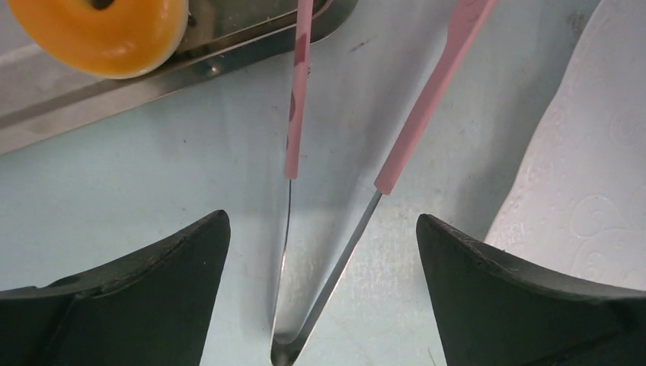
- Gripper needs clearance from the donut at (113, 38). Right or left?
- Right.
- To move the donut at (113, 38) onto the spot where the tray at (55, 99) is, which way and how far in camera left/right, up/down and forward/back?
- Left by 4.8 centimeters, down by 1.8 centimeters, forward by 2.8 centimeters.
